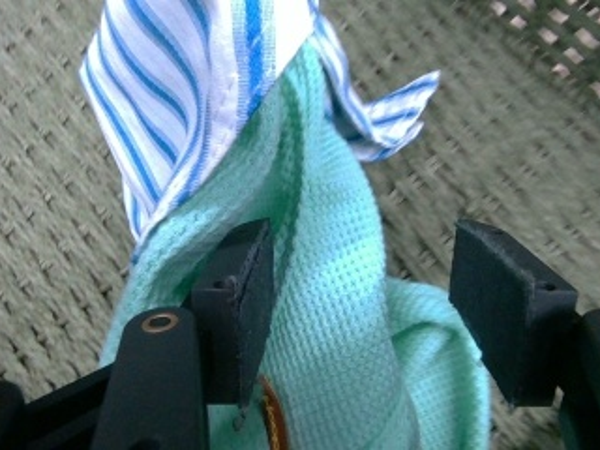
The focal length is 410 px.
What's the camera's distance to the spot at pixel <492, 152>? -> 153 mm
I want to know how far the spot at pixel <336, 162> is from the camera. -> 110 mm
Estimate the distance between the camera and the spot at pixel <74, 291>. -> 173 mm
Depth to the spot at pixel <494, 409>, please. -> 140 mm
closest to cam between the spot at pixel <398, 261> and the spot at pixel <210, 340>? -> The spot at pixel <210, 340>
Estimate how far from the lens the spot at pixel <128, 263> is. -> 170 mm
Using depth, how far is the spot at pixel <210, 340> from the spot at pixel <492, 152>? -> 129 mm
